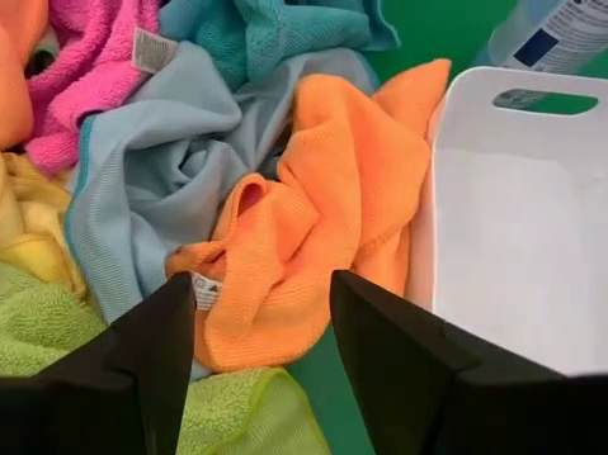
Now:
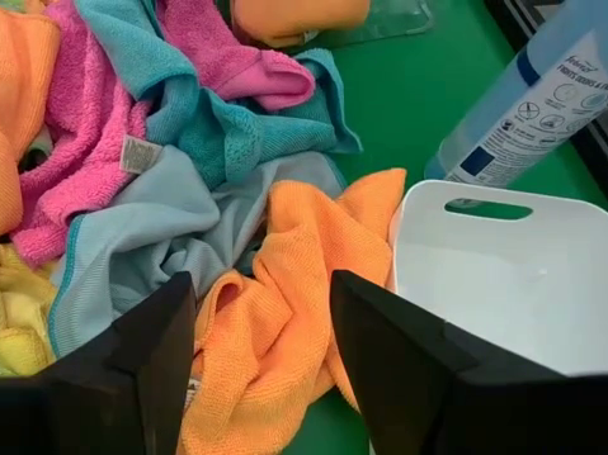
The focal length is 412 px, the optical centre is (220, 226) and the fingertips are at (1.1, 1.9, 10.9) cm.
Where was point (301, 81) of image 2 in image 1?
out of view
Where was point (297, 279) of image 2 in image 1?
[326, 179]
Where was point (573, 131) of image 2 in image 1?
out of view
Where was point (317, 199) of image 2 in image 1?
[349, 93]
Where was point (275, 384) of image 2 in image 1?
[301, 286]
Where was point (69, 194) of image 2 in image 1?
[79, 95]
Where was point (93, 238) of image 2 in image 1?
[106, 138]
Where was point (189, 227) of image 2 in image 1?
[209, 127]
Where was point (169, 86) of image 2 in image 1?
out of view
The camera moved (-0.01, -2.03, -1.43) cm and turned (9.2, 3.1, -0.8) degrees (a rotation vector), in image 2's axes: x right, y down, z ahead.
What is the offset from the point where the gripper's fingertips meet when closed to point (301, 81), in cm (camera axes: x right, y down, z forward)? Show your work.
Same point in image 1: out of view, so can't triangulate
Depth: about 33.1 cm
Right of the camera = (x - centre x) * depth / focal length = (301 - 220) * 33.1 / 412 = 6.5 cm
Down from the camera = (y - centre y) * depth / focal length = (81 - 226) * 33.1 / 412 = -11.6 cm
Offset = (right, down, depth) - fingertips = (6.5, -11.6, 33.1) - (1.1, 1.9, 10.9) = (5.4, -13.5, 22.2) cm
Between the fingers? no
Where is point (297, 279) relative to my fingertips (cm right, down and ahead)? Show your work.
Same point in image 1: (326, 179)
Lens distortion: small
Corrected for the turn = (326, 179) rotated by (-9.2, -3.1, 0.8) degrees = (302, 247)
Parallax in y = 247 - 279 = -32 px
Pixels from centre = 247 - 226 = 21 px
Depth = (focal length * move down - pixels from centre * move ahead) / parallax = (412 * (-2.03) - 21 * (-1.43)) / (-32) = (-836.36 - (-30.03)) / (-32) = -806.33 / (-32) = 25.2 cm
Right of the camera = (x - centre x) * depth / focal length = (297 - 220) * 25.2 / 412 = 4.7 cm
Down from the camera = (y - centre y) * depth / focal length = (279 - 226) * 25.2 / 412 = 3.2 cm
Offset = (right, down, depth) - fingertips = (4.7, 3.2, 25.2) - (1.1, 1.9, 10.9) = (3.6, 1.3, 14.3) cm
Between the fingers? no
